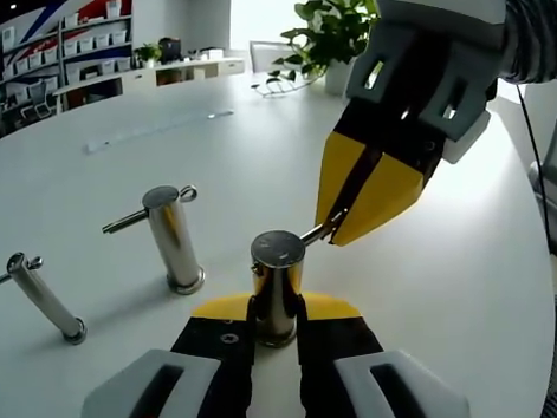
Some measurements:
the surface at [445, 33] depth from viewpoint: 85 mm
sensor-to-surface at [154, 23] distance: 3506 mm
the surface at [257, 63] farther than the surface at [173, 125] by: 998 mm
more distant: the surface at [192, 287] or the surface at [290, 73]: the surface at [290, 73]
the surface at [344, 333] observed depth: 76 mm
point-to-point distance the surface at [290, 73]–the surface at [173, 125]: 349 mm
